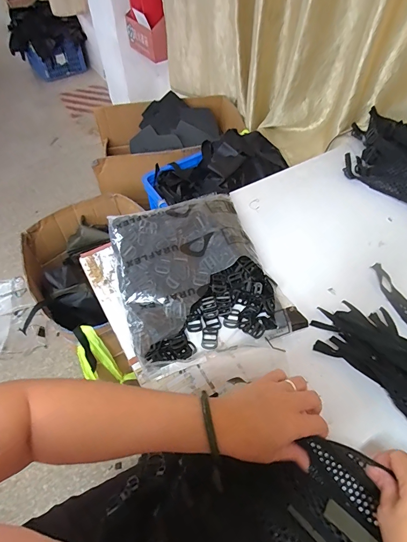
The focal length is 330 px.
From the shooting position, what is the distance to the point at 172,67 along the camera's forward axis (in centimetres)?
153.6

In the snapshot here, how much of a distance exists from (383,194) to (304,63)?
19.23 inches

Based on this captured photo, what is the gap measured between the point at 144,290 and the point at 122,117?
113.2 centimetres

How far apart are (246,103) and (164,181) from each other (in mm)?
476

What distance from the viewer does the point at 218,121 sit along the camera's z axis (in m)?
1.417

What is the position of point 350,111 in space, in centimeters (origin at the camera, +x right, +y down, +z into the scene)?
(39.8, -43.2, 89.4)

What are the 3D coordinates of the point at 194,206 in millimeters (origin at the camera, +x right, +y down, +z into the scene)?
(-18, -128, 655)

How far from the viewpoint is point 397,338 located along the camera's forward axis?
50.3cm

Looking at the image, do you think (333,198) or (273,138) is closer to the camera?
(333,198)

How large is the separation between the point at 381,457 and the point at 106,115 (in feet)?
4.917

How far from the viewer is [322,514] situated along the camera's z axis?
1.228 feet

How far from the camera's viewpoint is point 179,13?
1.373 metres

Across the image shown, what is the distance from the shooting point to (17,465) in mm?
315

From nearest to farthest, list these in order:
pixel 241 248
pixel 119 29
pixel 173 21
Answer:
pixel 241 248 < pixel 173 21 < pixel 119 29

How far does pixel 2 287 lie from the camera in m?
1.391

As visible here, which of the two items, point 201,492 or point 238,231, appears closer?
point 201,492

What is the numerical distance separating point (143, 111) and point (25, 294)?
925 millimetres

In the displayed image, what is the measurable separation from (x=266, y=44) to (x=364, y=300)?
3.022 feet

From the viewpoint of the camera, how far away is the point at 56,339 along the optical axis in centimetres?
137.0

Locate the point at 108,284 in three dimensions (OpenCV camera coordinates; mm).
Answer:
(-179, 26, 623)

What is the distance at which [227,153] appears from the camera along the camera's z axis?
1.081 meters

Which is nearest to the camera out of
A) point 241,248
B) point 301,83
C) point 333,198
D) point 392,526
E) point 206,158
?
point 392,526

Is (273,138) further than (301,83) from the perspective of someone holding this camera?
Yes
